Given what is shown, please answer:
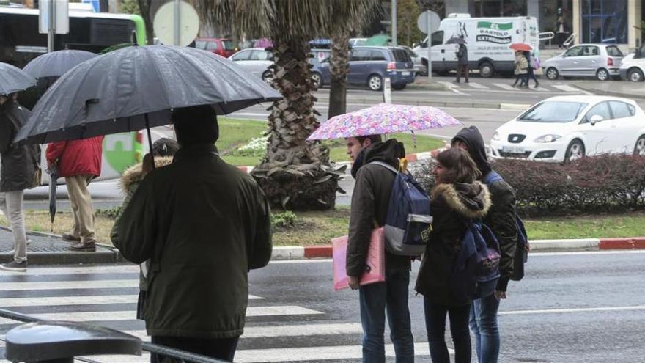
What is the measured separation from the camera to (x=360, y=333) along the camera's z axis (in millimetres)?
8812

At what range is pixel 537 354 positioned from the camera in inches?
323

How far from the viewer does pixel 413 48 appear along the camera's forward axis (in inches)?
2023

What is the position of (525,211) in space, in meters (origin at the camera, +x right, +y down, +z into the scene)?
(2.88, 0.43, 15.48)

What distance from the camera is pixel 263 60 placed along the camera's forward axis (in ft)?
137

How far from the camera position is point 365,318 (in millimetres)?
6617

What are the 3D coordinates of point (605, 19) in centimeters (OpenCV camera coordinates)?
(1444, -825, 5572)

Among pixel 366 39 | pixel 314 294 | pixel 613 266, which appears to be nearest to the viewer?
pixel 314 294

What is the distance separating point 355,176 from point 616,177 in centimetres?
936

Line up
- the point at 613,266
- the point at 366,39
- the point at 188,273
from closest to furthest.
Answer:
the point at 188,273 < the point at 613,266 < the point at 366,39

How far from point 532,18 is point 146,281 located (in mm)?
42200

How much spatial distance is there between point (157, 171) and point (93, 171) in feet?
26.5

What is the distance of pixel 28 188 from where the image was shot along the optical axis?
11250 mm

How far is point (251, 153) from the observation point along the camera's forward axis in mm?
23672

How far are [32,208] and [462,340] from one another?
11.2 metres

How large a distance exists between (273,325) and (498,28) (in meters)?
37.7

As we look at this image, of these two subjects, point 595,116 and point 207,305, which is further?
point 595,116

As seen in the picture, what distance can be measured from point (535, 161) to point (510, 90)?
26285mm

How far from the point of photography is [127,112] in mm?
4637

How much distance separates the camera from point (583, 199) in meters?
15.5

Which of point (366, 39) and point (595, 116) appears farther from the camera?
point (366, 39)

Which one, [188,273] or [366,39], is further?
[366,39]

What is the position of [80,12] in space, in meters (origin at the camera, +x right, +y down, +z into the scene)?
(-4.32, -3.02, 19.58)
